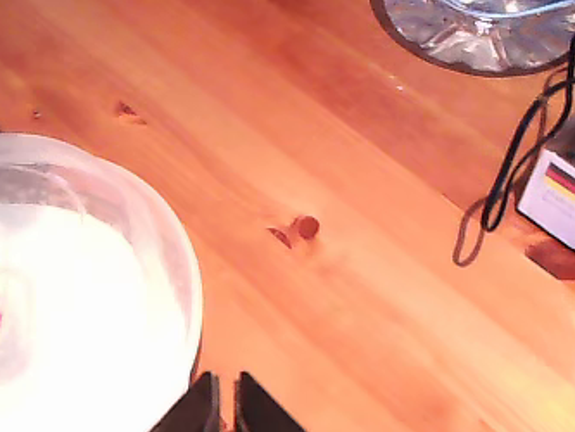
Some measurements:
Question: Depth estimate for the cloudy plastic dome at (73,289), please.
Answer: 15.4 inches

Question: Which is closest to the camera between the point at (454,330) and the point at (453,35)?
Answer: the point at (454,330)

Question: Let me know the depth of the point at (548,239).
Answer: 17.9 inches

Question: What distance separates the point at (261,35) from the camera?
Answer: 21.7 inches

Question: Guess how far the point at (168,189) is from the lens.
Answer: 18.2 inches

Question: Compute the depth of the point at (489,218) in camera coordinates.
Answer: 18.2 inches

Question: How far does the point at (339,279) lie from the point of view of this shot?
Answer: 16.9 inches

